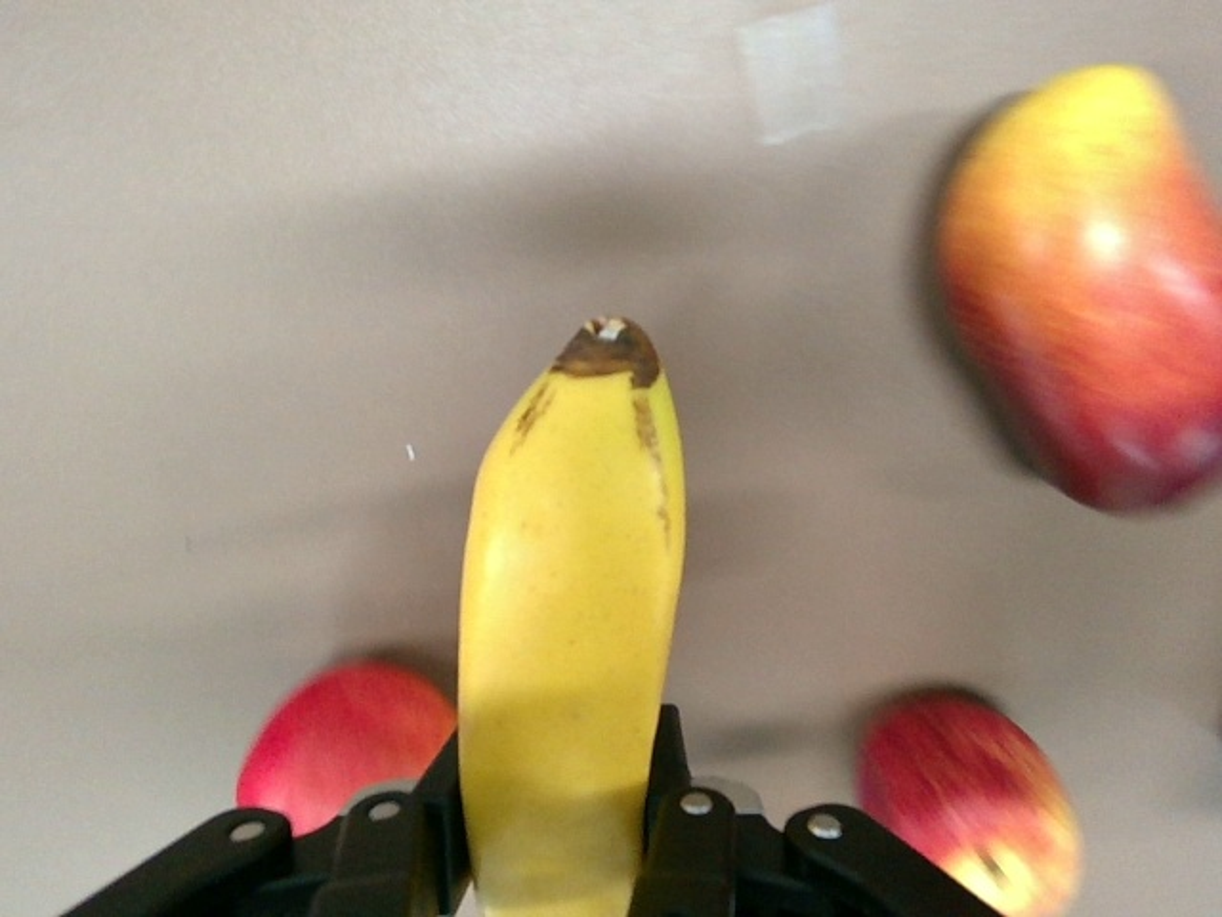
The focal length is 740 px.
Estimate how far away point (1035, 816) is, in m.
0.23
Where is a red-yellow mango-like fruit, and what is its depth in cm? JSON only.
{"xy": [1079, 228], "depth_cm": 16.6}
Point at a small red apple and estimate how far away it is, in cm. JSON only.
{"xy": [363, 725], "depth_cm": 24.2}
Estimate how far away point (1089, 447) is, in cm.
19.0
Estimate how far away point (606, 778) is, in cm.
11.7
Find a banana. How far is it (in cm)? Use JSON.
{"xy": [579, 524], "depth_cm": 10.6}
